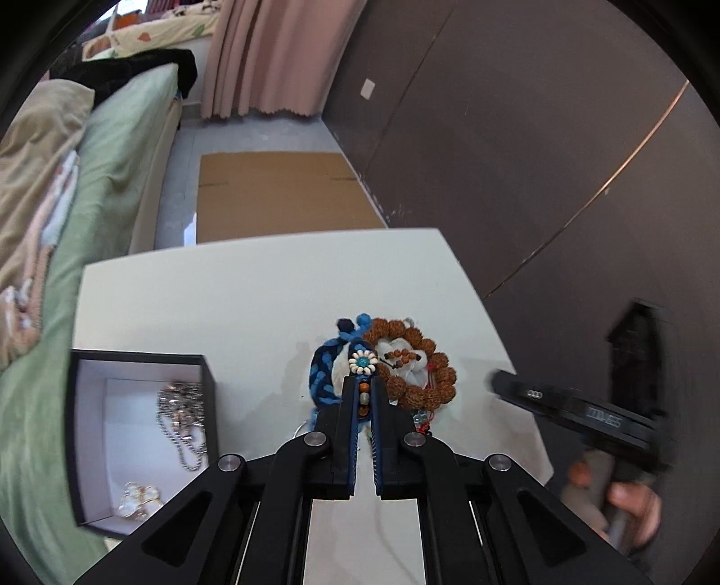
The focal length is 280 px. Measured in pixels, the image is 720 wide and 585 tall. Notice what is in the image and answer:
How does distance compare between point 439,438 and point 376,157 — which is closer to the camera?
point 439,438

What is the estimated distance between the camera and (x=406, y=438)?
0.266 ft

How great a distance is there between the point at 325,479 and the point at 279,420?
0.453ft

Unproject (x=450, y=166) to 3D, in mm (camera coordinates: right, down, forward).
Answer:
(260, -436, 712)

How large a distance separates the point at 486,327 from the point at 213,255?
1.009 ft

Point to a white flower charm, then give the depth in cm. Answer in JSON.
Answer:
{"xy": [362, 361], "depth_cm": 14.0}

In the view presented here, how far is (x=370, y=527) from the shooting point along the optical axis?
16.8 centimetres

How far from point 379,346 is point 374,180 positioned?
99.4 centimetres

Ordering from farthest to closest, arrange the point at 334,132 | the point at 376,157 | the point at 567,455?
1. the point at 334,132
2. the point at 376,157
3. the point at 567,455

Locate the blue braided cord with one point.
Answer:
[325, 369]

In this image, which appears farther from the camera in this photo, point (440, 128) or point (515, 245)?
point (440, 128)

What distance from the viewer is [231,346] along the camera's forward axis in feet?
0.668

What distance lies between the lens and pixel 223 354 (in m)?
0.199

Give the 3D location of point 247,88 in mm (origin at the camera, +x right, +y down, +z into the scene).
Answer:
(-570, -1113, 946)

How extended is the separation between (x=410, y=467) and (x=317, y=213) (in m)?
0.973

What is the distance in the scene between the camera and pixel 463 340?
0.287 metres

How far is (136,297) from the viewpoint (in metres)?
0.186

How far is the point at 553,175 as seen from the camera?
0.454 metres

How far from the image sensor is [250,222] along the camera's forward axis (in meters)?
0.827
